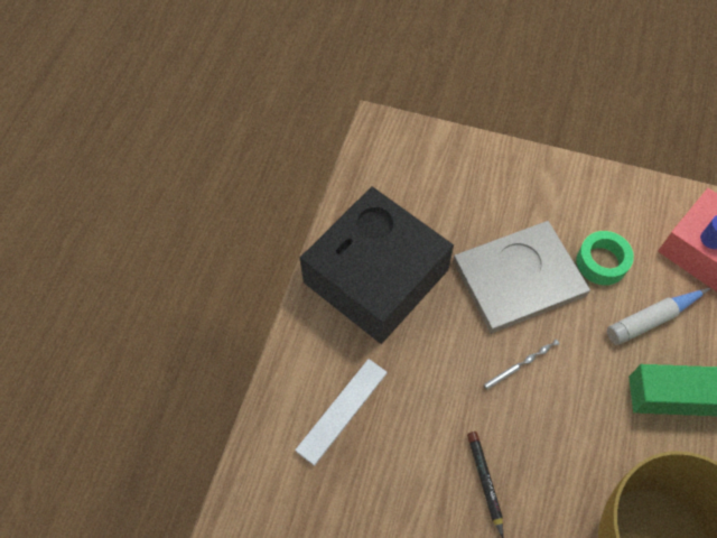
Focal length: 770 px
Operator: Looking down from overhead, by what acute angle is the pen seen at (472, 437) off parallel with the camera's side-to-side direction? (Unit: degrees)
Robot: 77
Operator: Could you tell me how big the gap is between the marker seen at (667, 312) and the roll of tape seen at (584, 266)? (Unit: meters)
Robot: 0.04
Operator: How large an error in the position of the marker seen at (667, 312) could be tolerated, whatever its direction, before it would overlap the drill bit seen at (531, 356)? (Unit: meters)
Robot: 0.05
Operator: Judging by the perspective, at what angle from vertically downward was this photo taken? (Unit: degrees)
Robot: 27
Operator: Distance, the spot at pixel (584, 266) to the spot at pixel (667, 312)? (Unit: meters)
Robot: 0.08
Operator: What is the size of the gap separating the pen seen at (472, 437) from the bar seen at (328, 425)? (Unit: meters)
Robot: 0.09
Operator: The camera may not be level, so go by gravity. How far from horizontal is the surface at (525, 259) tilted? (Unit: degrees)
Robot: 0
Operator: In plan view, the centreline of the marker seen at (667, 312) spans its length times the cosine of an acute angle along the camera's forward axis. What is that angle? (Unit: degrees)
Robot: 64
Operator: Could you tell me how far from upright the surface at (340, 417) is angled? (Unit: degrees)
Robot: 89
